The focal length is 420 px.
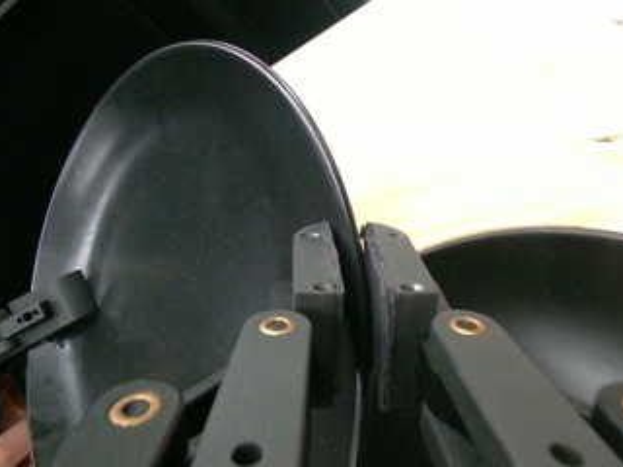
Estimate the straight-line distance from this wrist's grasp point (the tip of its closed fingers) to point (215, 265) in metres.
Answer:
0.076

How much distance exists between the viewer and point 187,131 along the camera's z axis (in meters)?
0.188

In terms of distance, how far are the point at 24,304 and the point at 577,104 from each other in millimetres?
300

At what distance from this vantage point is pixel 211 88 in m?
0.172

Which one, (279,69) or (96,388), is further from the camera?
(279,69)

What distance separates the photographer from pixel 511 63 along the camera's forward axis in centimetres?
27.1

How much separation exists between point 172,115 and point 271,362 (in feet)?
0.533

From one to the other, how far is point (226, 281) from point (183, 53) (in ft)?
0.309

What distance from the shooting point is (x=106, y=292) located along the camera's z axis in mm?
215

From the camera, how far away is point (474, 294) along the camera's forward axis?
17.1cm

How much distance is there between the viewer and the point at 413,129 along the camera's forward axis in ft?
1.001

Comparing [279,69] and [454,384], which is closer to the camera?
[454,384]

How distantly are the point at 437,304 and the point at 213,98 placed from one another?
0.135m

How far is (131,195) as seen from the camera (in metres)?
0.211

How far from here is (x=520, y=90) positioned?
25.2cm

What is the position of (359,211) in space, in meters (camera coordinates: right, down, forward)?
(0.033, -0.016, 0.297)

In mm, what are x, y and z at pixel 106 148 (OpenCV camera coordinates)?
(-107, -44, 219)

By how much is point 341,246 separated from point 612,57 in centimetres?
21.4

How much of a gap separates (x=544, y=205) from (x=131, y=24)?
1.397 m

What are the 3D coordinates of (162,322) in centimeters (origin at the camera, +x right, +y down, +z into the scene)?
(-6.5, 3.9, 18.6)

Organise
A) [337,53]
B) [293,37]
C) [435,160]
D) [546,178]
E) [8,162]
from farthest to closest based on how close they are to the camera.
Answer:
1. [293,37]
2. [8,162]
3. [337,53]
4. [435,160]
5. [546,178]

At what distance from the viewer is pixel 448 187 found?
0.249 metres

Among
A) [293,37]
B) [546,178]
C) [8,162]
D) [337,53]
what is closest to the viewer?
[546,178]

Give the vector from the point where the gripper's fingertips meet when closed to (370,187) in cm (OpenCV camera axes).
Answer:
(3.3, -3.9, 19.0)

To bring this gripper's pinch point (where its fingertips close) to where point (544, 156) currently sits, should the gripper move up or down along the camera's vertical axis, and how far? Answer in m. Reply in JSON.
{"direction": "up", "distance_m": 0.046}

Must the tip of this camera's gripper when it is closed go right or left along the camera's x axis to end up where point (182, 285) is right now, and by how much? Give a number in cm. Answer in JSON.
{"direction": "left", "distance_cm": 6.4}

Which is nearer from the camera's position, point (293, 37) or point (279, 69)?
point (279, 69)
